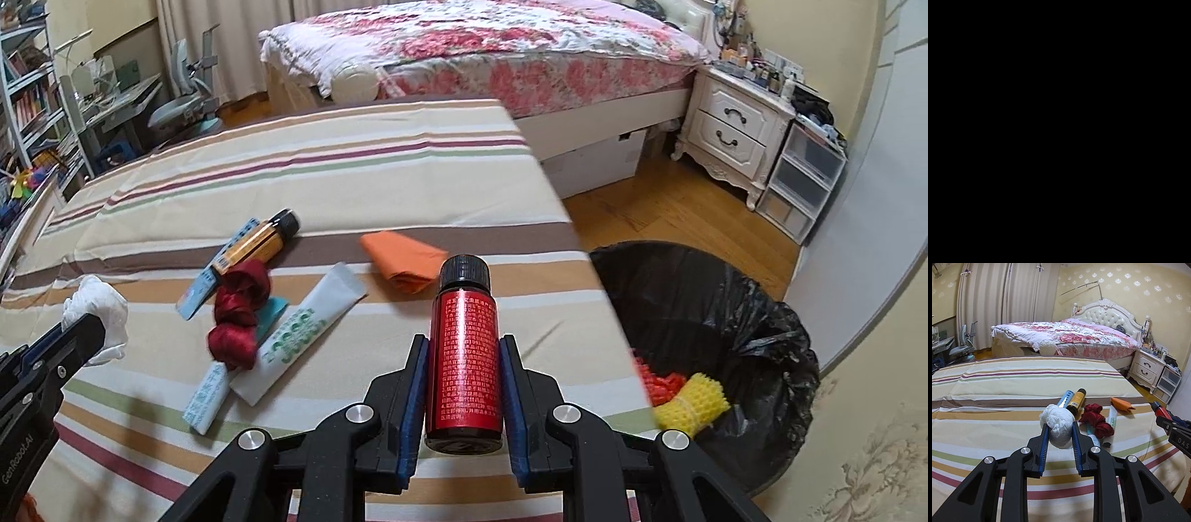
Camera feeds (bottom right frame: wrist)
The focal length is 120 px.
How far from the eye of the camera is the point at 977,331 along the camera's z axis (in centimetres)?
196.3

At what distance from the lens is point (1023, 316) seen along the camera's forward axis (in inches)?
97.13

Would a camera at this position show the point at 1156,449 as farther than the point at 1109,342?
No

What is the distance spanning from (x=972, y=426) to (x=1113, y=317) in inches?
104.12

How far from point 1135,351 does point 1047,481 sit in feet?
6.640

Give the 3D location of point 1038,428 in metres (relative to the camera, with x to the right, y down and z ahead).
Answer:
(-0.037, 0.059, 0.191)

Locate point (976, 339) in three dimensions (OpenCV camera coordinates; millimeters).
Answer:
(-1882, -1197, 2055)

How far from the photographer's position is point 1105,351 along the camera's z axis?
3.551 ft

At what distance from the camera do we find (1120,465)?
0.061 m

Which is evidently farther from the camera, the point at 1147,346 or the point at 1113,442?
the point at 1147,346

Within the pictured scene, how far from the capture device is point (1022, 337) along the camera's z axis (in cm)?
80.8

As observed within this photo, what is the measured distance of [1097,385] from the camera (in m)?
0.319

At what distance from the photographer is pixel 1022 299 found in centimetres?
215.8

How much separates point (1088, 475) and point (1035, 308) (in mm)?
3351

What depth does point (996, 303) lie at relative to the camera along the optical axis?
184.9 centimetres

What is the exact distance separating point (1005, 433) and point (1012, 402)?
0.248ft

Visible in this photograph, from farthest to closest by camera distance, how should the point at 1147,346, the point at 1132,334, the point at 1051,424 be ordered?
the point at 1132,334, the point at 1147,346, the point at 1051,424

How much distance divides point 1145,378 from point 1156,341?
77.5cm

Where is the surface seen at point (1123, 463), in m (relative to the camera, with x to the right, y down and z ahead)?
(0.040, 0.046, 0.062)

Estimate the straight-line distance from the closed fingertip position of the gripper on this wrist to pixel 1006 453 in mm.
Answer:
90

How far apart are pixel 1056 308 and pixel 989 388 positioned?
352.8 cm

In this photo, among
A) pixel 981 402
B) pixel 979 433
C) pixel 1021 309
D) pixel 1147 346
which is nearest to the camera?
pixel 979 433

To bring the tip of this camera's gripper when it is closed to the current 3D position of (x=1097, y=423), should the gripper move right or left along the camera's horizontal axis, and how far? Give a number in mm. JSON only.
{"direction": "right", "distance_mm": 56}

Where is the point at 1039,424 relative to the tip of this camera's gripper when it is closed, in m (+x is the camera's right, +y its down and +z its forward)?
(-0.036, 0.014, 0.068)

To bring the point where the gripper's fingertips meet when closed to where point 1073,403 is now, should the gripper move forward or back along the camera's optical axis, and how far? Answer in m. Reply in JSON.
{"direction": "forward", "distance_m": 0.089}

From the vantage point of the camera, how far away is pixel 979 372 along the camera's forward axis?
32.3cm

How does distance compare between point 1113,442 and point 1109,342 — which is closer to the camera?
point 1113,442
